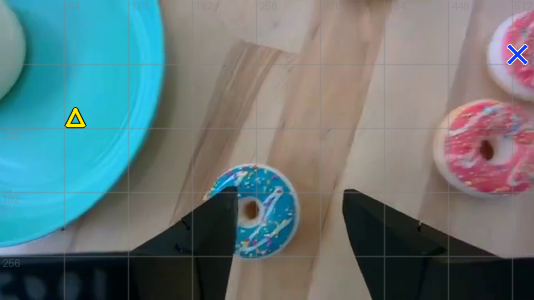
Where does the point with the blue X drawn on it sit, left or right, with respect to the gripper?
right
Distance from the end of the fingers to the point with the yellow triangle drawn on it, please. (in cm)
14.7
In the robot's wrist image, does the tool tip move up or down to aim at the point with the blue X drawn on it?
up
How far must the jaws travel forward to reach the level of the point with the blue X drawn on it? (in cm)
4.4
